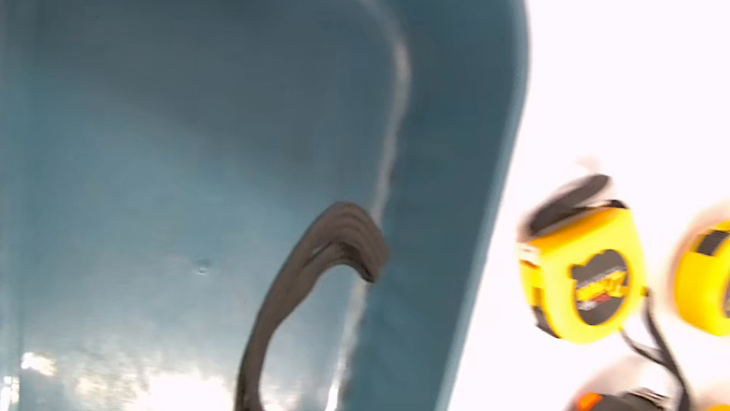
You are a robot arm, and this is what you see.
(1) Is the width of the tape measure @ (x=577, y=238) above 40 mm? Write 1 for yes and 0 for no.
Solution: 1
